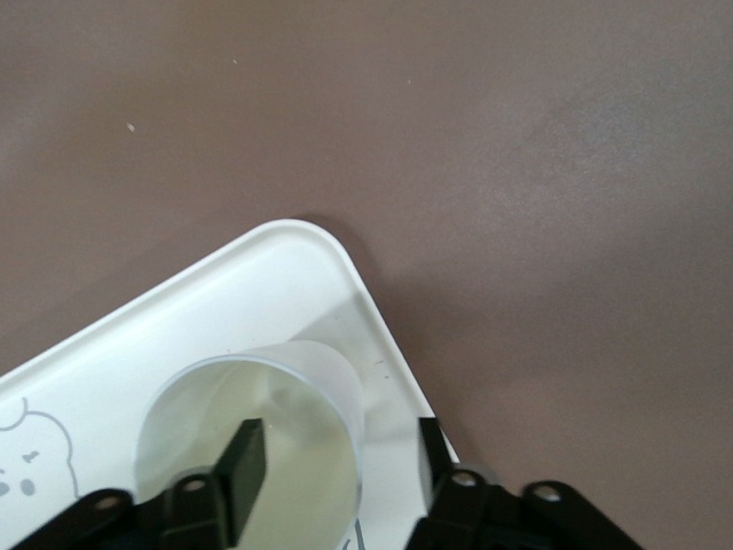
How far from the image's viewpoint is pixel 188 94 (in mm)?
225

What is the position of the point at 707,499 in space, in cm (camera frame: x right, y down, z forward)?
(15.7, 10.3, 20.4)

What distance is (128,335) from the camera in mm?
231

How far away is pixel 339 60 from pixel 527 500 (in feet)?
0.66

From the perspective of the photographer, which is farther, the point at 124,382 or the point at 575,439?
the point at 124,382

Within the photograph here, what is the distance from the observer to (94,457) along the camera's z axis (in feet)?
0.78

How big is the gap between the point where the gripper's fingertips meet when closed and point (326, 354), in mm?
47

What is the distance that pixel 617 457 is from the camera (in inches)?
8.19

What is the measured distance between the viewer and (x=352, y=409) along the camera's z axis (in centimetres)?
17.0

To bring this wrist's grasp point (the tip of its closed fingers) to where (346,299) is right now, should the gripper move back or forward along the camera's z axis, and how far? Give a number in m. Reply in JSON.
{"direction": "forward", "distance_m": 0.051}

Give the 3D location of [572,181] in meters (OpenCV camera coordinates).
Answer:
(0.095, -0.045, 0.206)

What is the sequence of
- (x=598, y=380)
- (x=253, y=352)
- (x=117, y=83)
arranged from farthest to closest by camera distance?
(x=117, y=83) > (x=598, y=380) > (x=253, y=352)

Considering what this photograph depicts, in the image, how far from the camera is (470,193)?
0.21m

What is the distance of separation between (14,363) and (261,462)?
0.18 meters

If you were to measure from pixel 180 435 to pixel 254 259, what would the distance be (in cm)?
8.8

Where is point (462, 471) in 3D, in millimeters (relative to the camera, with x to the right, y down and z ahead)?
(24, 51, 115)

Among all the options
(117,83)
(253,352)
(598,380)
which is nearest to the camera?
(253,352)

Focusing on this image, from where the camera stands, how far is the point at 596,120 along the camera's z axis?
8.03 inches

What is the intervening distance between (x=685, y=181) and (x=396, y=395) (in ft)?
0.55

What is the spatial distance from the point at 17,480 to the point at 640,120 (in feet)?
1.22

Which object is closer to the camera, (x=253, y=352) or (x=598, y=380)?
(x=253, y=352)

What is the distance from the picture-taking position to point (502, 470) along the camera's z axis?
0.705 ft

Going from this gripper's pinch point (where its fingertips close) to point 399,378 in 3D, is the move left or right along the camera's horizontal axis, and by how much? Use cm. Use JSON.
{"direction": "right", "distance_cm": 2.5}

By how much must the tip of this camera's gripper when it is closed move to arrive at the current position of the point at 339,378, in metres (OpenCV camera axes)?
(-0.001, -0.018, 0.017)

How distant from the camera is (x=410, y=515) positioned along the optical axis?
0.22 m

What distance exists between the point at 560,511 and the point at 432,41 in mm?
200
